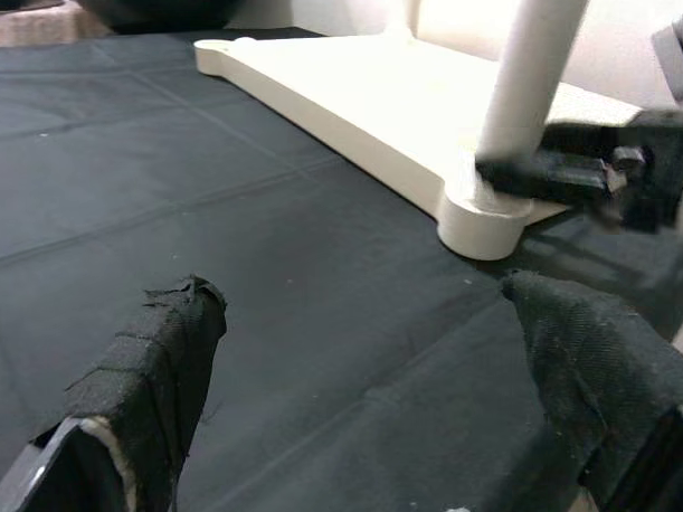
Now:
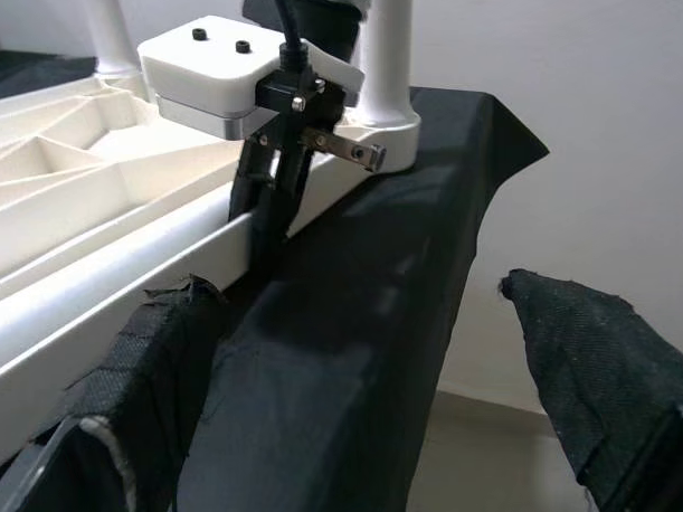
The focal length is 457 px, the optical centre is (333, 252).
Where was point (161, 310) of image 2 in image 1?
on the gripper
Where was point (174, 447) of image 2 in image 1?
on the gripper
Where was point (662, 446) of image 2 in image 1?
on the gripper
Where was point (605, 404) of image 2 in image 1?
on the gripper
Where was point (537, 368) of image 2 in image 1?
on the gripper
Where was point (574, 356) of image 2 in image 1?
on the gripper
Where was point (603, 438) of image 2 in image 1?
on the gripper
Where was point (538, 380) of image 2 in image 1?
on the gripper
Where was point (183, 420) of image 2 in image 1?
on the gripper
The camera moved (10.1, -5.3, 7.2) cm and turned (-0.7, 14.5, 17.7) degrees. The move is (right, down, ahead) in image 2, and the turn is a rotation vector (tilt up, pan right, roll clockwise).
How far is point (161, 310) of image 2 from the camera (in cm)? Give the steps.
In image 1: it moves with the camera, so can't triangulate
Depth ≈ 8.1 cm
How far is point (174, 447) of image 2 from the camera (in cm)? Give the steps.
In image 1: it moves with the camera, so can't triangulate
Depth ≈ 7.6 cm
